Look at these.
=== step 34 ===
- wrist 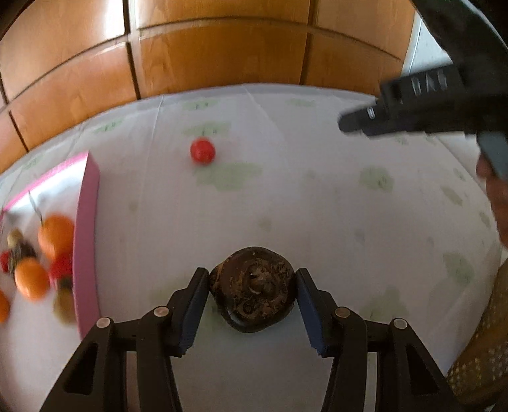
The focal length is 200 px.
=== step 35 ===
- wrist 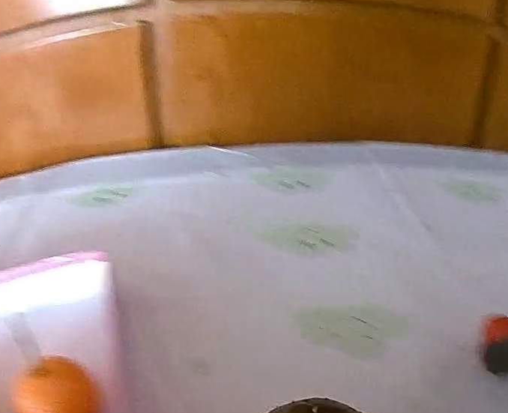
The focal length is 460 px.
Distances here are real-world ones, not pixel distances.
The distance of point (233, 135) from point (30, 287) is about 30.7 cm.
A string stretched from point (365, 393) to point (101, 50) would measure 42.2 cm.
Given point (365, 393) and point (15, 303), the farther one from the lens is point (15, 303).
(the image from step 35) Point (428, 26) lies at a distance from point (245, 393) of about 44.5 cm.
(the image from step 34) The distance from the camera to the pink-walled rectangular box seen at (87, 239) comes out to 12.3 cm.
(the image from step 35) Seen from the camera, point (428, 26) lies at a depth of 47.3 cm.
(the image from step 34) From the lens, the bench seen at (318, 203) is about 17.9 cm away.
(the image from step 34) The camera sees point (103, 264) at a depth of 12.3 cm.
